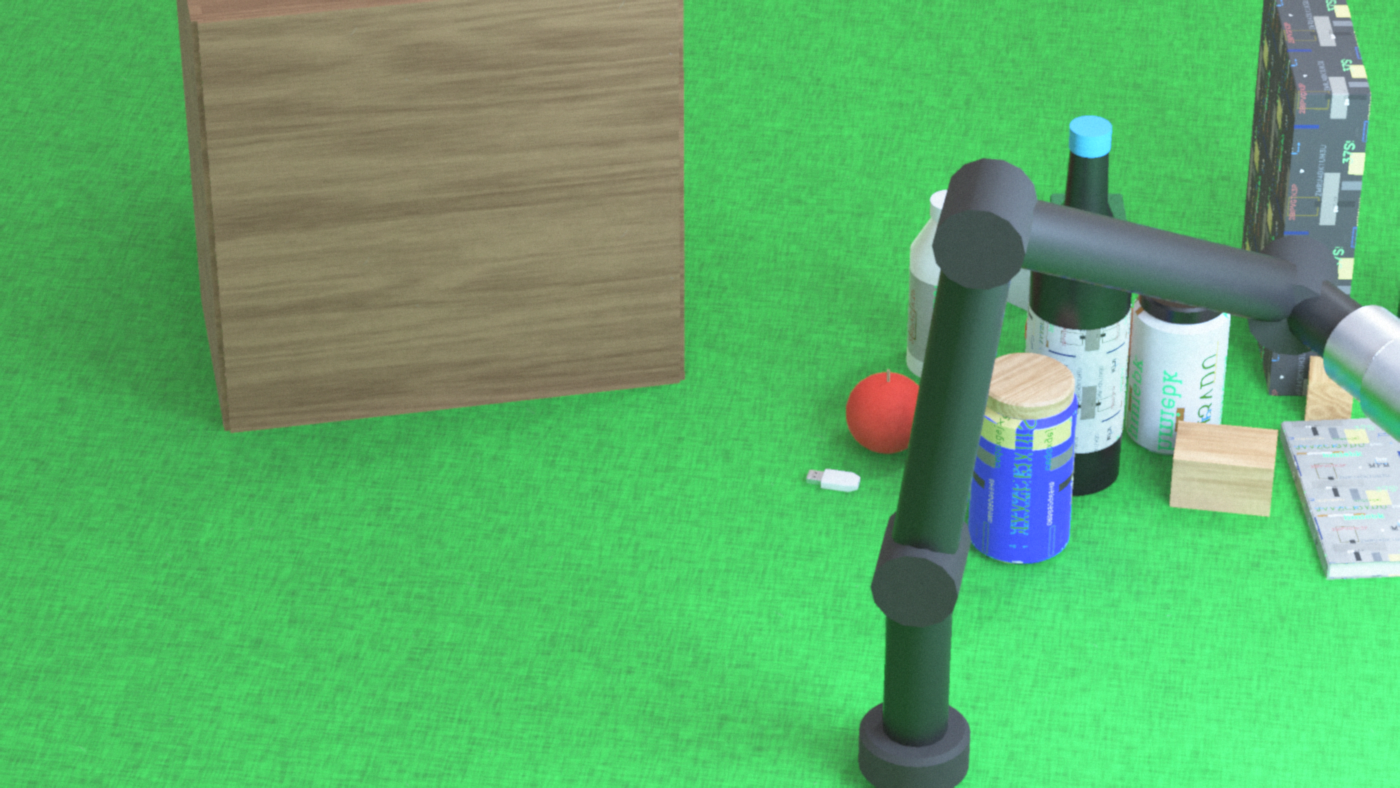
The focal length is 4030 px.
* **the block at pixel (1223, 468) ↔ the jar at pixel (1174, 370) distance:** 0.09 m
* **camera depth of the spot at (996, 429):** 2.91 m
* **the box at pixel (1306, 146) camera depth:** 3.03 m
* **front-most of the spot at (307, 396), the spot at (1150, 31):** the spot at (307, 396)
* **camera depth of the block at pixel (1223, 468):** 3.01 m
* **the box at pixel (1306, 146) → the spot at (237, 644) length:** 0.88 m
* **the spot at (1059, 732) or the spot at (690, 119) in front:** the spot at (1059, 732)
